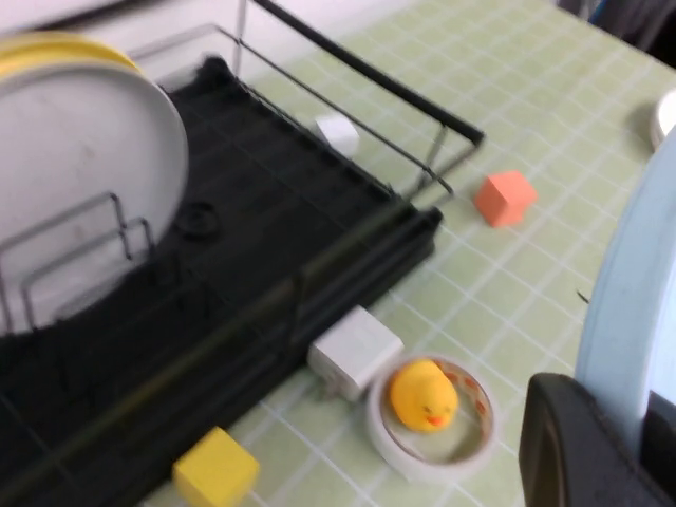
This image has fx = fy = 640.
> The surface at [518, 165] is it farther from camera than the white block located at [353, 349]?
yes
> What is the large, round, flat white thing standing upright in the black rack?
A plate
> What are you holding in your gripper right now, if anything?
You appear to be holding a pale, light-blue-tinted object with a curved edge, possibly a plate or dish.
> Which is closer to where the photo was taken from, the surface at [348, 380] or the yellow cube located at [217, 470]?
the yellow cube located at [217, 470]
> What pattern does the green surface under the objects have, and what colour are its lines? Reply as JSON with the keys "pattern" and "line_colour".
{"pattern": "grid", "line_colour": "white"}
> Depth to the surface at [227, 55], please. In mm, please. Roughly is fine.
679 mm
> Work out how far the surface at [476, 155] is from the camera's viewpoint. In mm, please. Roughly is fine.
684 mm
